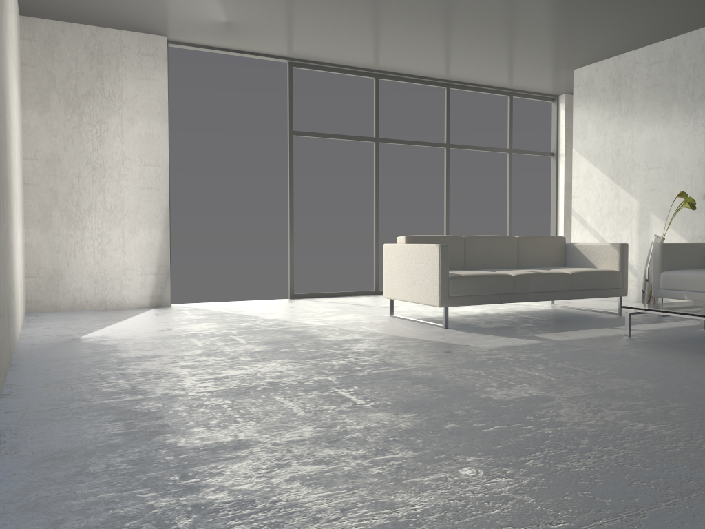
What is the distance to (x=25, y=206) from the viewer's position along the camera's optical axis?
5167 mm

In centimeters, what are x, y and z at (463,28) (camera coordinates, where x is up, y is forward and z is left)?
(210, 543, -98)

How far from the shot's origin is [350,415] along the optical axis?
2142mm

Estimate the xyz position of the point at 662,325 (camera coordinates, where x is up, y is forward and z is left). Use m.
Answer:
(-0.44, 4.41, -2.24)

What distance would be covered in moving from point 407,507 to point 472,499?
164 mm

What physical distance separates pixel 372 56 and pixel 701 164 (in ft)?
10.7

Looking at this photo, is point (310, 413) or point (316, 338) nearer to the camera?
point (310, 413)

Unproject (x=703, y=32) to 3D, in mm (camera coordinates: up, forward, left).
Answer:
(2059, 5411, -3115)

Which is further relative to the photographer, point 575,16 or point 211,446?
point 575,16

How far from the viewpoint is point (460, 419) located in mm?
2091

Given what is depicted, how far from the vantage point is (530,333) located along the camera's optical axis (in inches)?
160

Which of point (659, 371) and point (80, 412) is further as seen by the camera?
point (659, 371)

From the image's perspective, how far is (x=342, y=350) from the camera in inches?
135

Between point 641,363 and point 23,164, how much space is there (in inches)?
193

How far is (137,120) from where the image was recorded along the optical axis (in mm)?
5545

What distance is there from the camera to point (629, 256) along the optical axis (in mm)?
6146

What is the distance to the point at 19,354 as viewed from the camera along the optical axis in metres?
3.31

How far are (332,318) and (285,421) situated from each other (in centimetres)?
275

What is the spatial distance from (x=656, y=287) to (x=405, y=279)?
209 cm

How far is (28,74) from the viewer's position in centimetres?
514

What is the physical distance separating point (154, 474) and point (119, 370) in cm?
142

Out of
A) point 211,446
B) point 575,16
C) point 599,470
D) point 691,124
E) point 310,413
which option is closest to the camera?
point 599,470

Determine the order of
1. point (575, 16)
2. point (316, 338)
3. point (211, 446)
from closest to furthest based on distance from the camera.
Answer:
point (211, 446)
point (316, 338)
point (575, 16)
